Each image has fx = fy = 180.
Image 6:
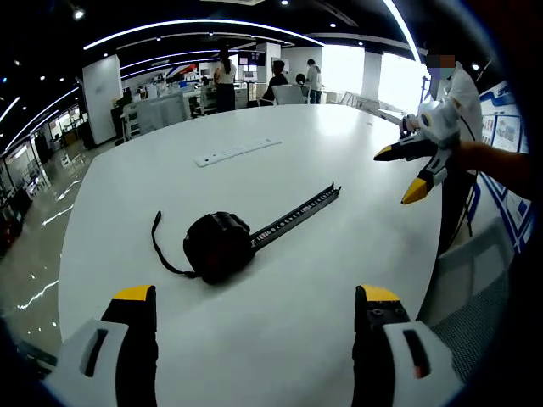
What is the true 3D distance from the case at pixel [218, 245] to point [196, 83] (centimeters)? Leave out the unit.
538.1
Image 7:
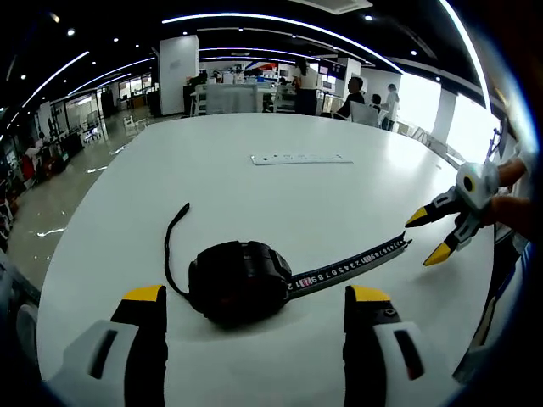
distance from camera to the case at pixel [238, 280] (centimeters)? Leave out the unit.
11.1
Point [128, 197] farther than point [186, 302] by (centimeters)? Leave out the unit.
12.1
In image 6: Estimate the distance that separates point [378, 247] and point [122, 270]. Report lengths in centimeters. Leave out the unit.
44.0
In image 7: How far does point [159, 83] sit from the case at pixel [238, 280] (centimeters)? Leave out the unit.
560.1
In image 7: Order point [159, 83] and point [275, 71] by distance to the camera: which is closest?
point [159, 83]
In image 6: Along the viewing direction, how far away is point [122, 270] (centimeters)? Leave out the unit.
21.6
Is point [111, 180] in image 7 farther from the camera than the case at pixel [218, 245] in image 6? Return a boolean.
True
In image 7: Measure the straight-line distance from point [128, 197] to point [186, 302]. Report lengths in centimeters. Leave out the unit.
25.1
